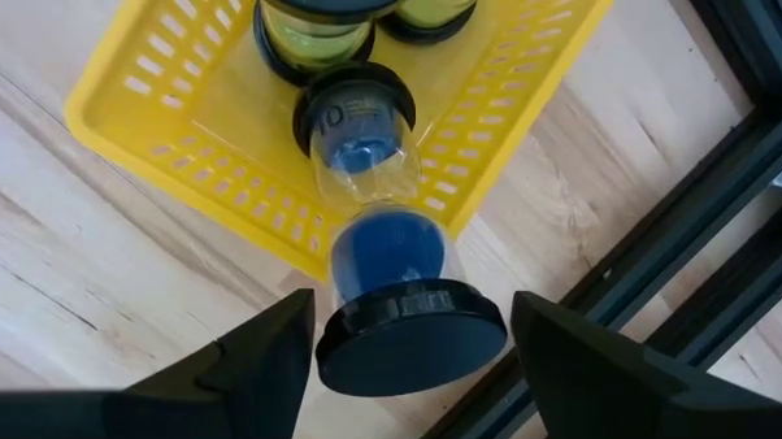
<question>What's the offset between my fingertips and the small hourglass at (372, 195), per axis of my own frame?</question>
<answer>That's 0.011 m left, 0.023 m up and 0.024 m forward.</answer>
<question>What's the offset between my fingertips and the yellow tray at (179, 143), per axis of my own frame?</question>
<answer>That's 0.077 m left, 0.035 m up and 0.049 m forward.</answer>
